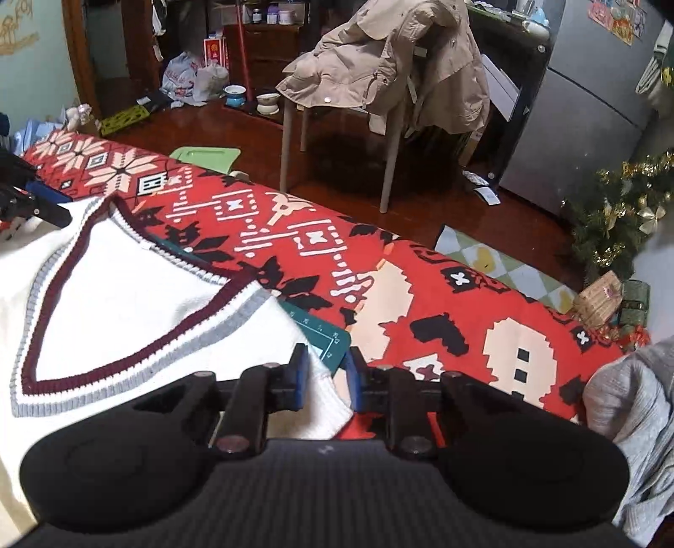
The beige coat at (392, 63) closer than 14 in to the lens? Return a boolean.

False

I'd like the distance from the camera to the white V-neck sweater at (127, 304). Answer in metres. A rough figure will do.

About 0.16 m

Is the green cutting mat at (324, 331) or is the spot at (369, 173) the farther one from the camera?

The spot at (369, 173)

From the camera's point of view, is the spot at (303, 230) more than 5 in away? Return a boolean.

True

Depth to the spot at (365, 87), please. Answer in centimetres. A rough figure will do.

About 61 cm

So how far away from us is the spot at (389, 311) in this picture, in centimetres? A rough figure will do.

About 19 cm

